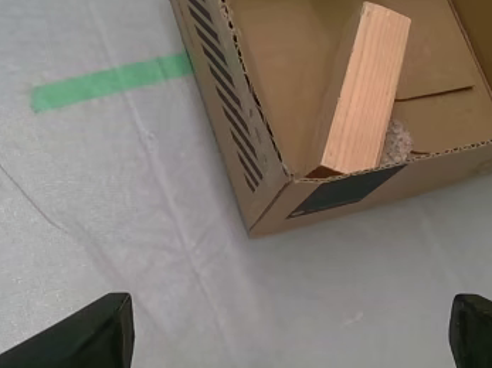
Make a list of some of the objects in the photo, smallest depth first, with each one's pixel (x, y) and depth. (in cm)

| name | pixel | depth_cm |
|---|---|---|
| wooden block | [350, 129] | 33.9 |
| green tape strip | [67, 92] | 37.8 |

